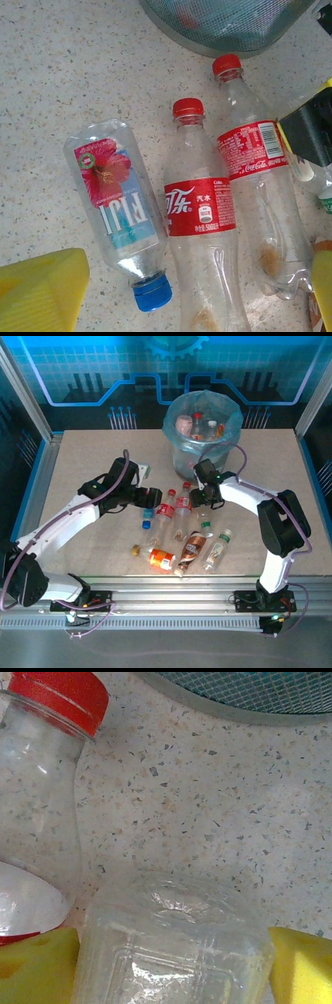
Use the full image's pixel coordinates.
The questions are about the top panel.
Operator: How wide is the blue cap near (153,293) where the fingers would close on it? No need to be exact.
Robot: 3 cm
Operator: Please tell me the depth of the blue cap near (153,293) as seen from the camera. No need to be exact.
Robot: 22 cm
